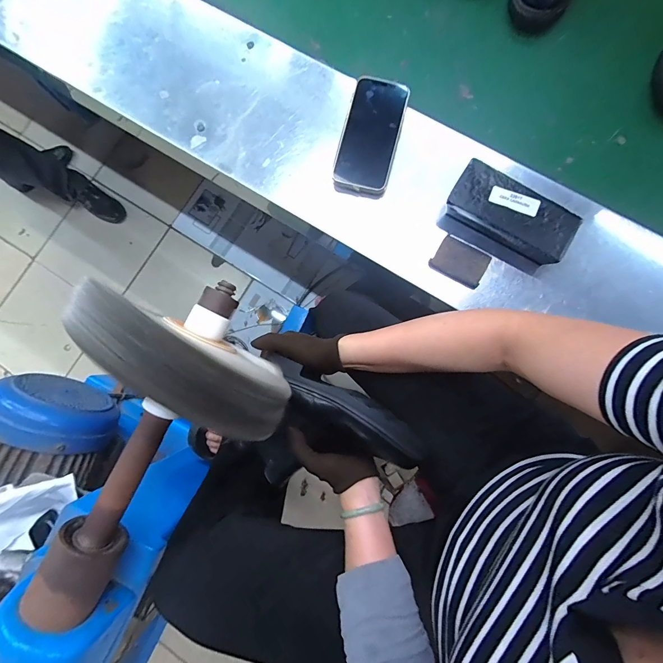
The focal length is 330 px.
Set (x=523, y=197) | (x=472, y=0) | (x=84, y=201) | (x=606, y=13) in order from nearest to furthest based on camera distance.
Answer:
(x=523, y=197) < (x=472, y=0) < (x=606, y=13) < (x=84, y=201)

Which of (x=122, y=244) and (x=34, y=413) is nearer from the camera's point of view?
(x=34, y=413)

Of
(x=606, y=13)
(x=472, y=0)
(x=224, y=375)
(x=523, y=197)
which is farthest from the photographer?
(x=606, y=13)

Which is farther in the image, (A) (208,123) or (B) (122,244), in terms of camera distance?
(B) (122,244)

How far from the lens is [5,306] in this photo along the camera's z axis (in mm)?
1285

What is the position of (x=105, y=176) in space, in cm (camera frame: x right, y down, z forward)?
(-91.2, -62.5, 133.3)

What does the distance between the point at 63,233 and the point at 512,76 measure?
1.558m

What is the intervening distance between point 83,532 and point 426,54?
0.791 metres

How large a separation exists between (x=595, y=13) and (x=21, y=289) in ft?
6.469

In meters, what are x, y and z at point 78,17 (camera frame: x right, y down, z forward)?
(-0.411, -0.510, 0.537)

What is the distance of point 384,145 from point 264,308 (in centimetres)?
85.0

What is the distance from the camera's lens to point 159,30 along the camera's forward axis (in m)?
0.532

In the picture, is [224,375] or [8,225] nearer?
[224,375]

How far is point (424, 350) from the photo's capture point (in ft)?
1.331

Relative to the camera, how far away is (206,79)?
51.7cm

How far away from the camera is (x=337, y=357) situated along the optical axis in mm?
444

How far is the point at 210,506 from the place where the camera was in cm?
51.2

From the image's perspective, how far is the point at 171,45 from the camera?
0.529 m

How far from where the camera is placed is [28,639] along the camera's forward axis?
1.066 ft

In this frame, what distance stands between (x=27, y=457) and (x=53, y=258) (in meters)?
1.078

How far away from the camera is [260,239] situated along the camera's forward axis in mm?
1265

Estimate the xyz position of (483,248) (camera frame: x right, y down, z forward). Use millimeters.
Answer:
(213, -117, 463)

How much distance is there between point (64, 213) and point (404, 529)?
5.339 ft
